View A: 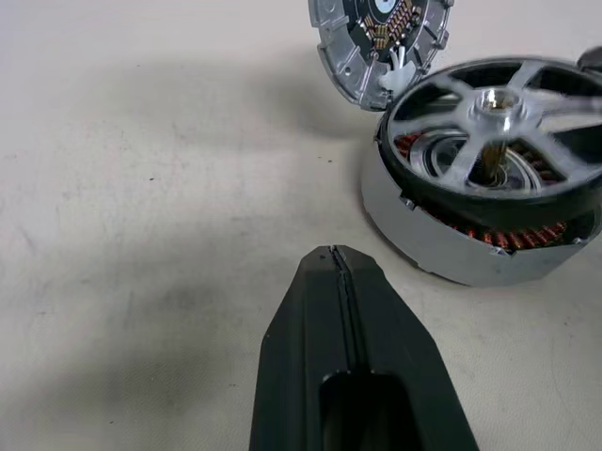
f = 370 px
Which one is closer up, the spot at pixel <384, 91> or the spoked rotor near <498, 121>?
spoked rotor near <498, 121>
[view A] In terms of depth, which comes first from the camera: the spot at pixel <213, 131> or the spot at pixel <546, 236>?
spot at pixel <546, 236>
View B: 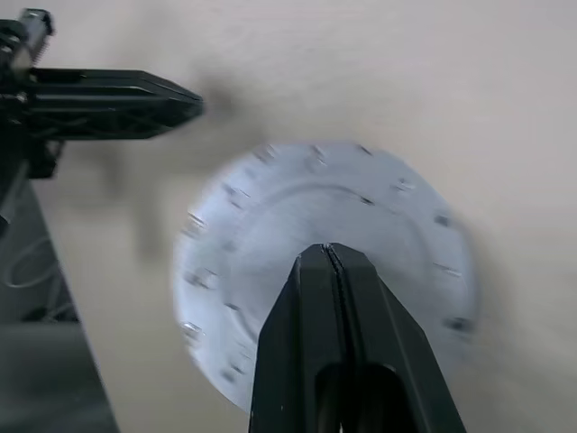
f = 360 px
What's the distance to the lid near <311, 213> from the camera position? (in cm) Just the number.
11.0
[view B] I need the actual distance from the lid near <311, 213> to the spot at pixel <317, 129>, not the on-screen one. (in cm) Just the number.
10.8
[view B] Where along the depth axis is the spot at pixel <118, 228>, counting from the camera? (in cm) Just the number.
19.8
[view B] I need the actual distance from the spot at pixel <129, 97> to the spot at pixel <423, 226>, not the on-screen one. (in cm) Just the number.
13.2
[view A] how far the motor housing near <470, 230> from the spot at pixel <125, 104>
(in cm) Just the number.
18.0
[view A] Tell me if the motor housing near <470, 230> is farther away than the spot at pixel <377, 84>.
nope
